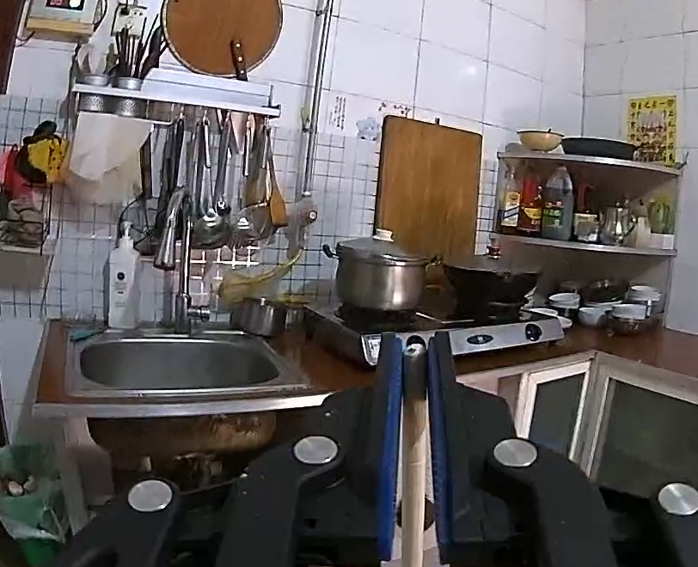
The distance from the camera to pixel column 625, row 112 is 78 in.
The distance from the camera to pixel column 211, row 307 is 59 in.
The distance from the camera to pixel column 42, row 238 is 44 in.
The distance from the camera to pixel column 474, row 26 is 72 in.
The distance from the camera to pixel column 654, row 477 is 53 in.
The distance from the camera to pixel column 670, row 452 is 51 in.
